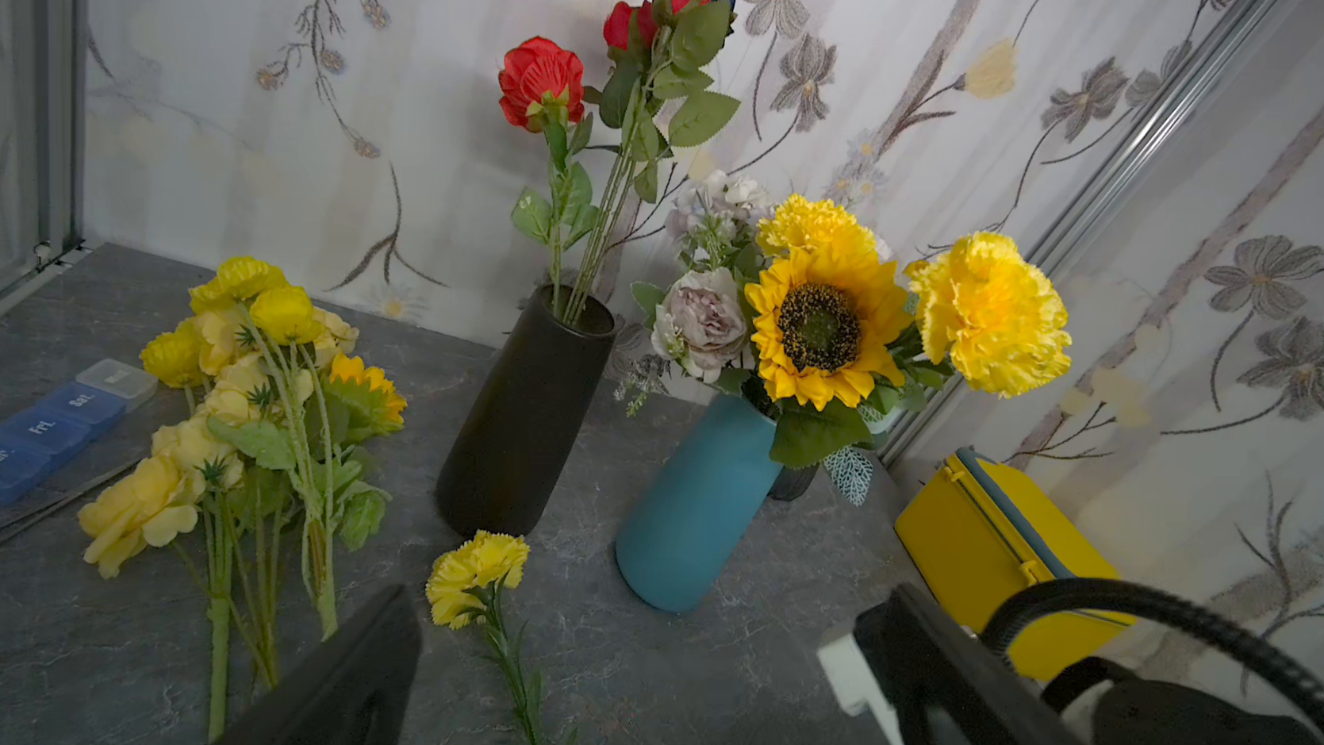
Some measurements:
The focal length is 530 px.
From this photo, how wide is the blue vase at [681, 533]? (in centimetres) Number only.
8.3
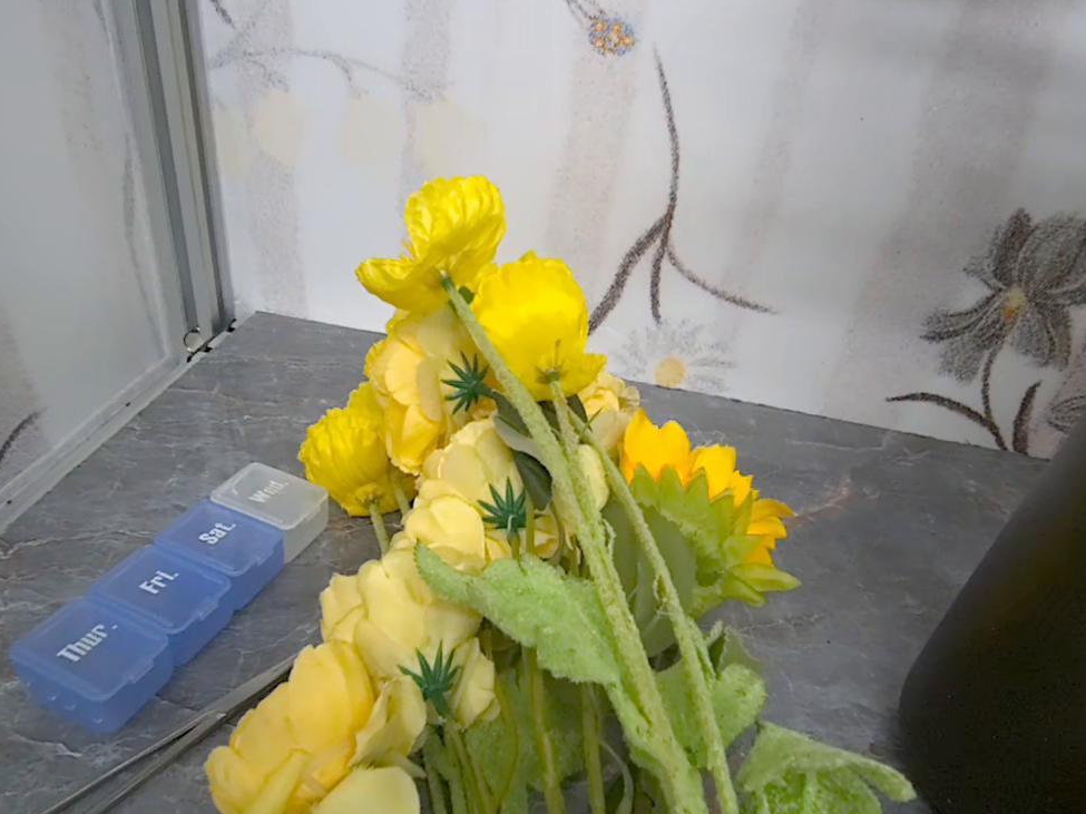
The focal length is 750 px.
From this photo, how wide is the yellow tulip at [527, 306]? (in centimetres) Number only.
3.3
